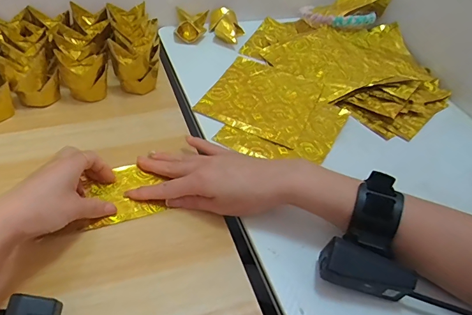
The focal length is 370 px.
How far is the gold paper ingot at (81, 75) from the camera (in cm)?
47.8
